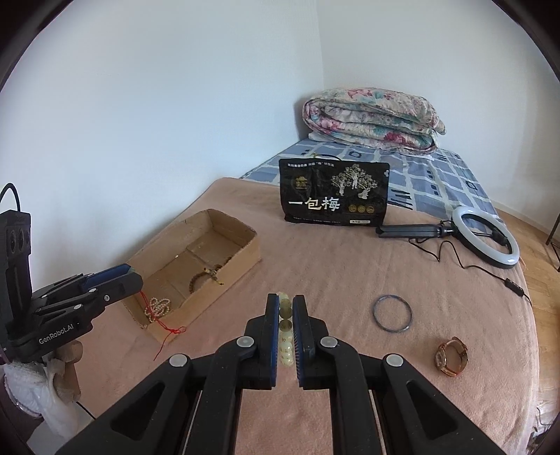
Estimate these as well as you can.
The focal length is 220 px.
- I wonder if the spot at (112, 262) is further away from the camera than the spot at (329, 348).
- yep
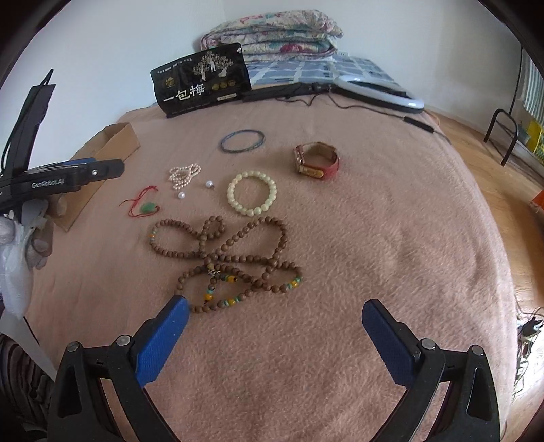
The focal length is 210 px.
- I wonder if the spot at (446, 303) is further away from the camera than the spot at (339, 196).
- nope
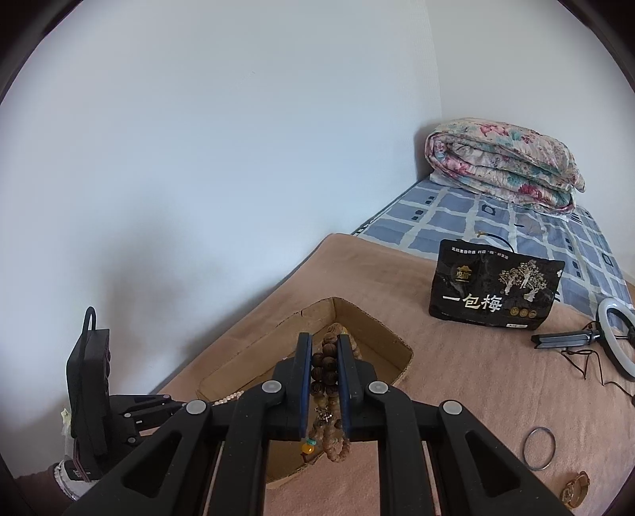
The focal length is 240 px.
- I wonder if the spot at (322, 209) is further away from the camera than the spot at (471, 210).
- nope
